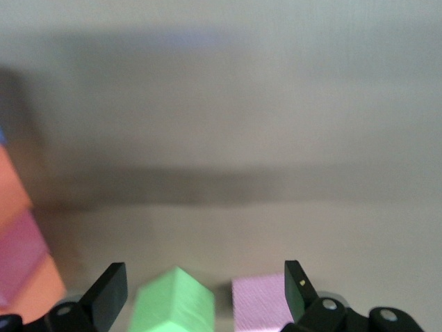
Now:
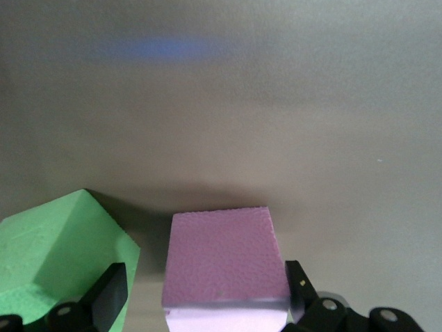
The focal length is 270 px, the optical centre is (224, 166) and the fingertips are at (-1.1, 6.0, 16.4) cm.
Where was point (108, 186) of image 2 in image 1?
[189, 263]
